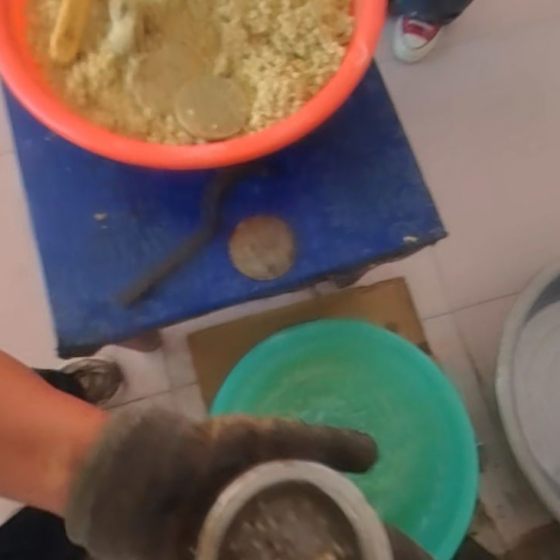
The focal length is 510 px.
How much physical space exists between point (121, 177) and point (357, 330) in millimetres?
472

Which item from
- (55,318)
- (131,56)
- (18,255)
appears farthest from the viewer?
(18,255)

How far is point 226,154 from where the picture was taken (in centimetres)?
49.6

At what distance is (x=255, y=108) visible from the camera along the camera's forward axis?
535 millimetres

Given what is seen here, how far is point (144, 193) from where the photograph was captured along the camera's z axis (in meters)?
0.673

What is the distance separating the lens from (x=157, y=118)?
0.529 metres

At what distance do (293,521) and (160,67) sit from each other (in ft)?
1.489

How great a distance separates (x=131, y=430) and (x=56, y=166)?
0.506 metres

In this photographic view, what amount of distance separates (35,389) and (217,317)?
2.589ft

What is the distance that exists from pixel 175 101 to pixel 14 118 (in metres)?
0.300

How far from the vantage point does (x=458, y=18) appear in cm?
119.2

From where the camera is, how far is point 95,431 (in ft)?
1.034

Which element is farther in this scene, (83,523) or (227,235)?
(227,235)

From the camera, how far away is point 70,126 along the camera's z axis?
50.7cm

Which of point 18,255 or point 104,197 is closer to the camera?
point 104,197

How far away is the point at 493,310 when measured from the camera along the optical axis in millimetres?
1097

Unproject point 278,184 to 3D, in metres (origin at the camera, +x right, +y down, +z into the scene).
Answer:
(-0.003, -0.126, 0.664)

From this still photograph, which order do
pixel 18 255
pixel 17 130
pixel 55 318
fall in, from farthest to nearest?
pixel 18 255 → pixel 17 130 → pixel 55 318

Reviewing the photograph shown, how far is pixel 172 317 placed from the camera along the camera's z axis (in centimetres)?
64.5

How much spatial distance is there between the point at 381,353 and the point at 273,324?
25.5 cm

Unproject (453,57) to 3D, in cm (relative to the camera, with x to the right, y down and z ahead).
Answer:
(44.1, -56.6, 128.1)

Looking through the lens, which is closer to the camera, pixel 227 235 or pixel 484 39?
pixel 227 235

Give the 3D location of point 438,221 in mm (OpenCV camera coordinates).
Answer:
(209, -78, 679)
